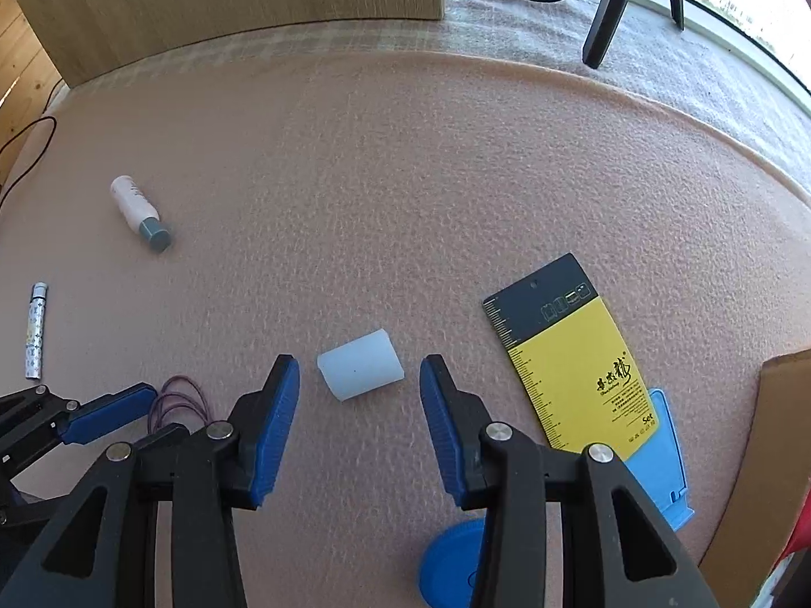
If something struck the yellow card at column 567, row 362 on its right as seen in the photo, would the yellow card at column 567, row 362 move toward the edge or the middle of the frame?

the middle

Which way would you flick the white tube, left or right from the camera's view, to widen its gap to the yellow card at column 567, row 362?

left

